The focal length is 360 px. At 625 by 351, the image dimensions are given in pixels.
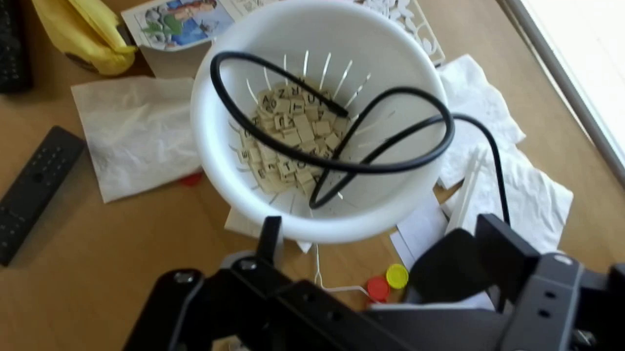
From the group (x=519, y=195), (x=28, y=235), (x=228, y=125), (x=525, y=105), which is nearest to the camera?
(x=228, y=125)

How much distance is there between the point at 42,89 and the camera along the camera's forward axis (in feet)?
1.539

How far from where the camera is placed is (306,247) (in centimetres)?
49.7

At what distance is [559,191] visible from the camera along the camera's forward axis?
55.1cm

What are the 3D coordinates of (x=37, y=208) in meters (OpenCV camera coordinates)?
(-0.331, 0.037, 0.428)

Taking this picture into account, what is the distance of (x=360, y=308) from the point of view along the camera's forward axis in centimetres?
49.8

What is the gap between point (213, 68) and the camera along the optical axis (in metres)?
0.345

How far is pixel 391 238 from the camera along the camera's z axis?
1.701ft

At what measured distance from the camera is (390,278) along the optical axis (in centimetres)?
50.4

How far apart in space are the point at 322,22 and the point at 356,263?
1.040 feet

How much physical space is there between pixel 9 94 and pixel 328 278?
0.483 metres

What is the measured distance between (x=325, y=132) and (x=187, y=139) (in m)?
0.188

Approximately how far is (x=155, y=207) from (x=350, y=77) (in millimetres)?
308

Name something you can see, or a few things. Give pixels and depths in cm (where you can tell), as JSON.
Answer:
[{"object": "letter tiles", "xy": [303, 127], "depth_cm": 48.7}, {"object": "overhanging cable", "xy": [371, 168]}, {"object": "white napkins", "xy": [131, 131], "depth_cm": 47.6}, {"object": "bowl", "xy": [336, 231], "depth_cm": 34.3}]

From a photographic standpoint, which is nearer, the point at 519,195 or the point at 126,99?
the point at 126,99

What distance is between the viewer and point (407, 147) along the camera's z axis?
1.392 ft

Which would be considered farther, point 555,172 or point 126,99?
point 555,172

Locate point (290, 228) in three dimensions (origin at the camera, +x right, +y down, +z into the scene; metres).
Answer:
(-0.023, 0.048, 0.335)
